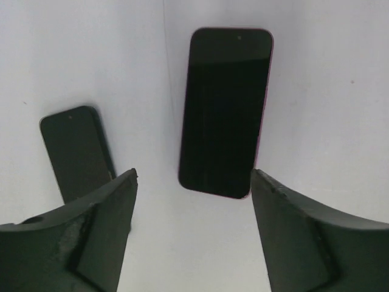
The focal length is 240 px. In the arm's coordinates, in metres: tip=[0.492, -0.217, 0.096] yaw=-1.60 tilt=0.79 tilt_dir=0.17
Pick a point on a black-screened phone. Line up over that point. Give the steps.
Black-screened phone: pixel (225, 112)
Where the gripper would land: (211, 157)
Error right in the image ≈ 0.014 m
Error up in the image ≈ 0.042 m
Image right, in the arm's axes = (cos(yaw), sin(yaw)) = (cos(-1.60), sin(-1.60)) = (-0.029, -1.000)
Image up, in the arm's axes = (-sin(yaw), cos(yaw)) = (1.000, -0.029)
Move = error right × image right + error up × image up = 0.014 × (-0.029, -1.000) + 0.042 × (1.000, -0.029) = (0.042, -0.015) m
Target = tip + move = (0.492, -0.217) + (0.042, -0.015) = (0.534, -0.232) m
Length of the move = √(0.042² + (-0.015)²) = 0.045 m
Already lined up (within 0.02 m)? 0.045 ≥ 0.02, so no
